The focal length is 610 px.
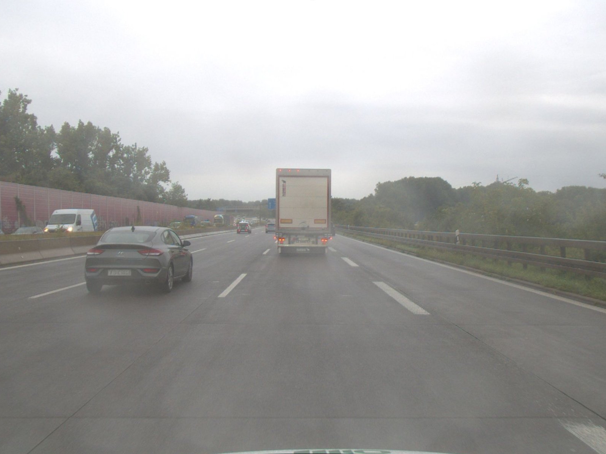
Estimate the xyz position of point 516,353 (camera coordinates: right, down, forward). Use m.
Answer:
(2.58, 1.45, 7.34)

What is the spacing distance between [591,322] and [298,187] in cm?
1886

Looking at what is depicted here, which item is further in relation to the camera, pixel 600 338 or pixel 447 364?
pixel 600 338

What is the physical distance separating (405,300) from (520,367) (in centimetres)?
579

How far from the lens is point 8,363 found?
6882mm

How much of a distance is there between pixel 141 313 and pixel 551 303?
797cm

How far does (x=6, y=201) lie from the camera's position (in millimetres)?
66487

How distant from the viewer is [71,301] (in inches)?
455

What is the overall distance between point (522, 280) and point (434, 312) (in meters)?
6.85

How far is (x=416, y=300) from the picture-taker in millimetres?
12356

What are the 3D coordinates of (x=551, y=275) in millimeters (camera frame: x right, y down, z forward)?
(6260, 1173, 15361)

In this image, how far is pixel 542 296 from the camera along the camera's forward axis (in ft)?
43.3

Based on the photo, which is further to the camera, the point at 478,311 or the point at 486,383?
the point at 478,311

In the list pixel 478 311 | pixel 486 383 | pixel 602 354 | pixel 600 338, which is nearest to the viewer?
pixel 486 383

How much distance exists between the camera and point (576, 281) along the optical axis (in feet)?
45.8

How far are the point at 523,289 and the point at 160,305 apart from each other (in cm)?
851

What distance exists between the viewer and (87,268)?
11.2m

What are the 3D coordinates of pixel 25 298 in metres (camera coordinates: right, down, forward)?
(-5.69, 1.40, 12.62)

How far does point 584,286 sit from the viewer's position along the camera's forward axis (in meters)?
13.2

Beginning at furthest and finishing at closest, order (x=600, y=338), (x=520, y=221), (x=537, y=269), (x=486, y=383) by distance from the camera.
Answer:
(x=520, y=221)
(x=537, y=269)
(x=600, y=338)
(x=486, y=383)

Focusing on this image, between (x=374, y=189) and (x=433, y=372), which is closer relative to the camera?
(x=433, y=372)

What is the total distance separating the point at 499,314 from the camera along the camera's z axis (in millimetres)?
10686

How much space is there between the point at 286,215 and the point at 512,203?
543 inches
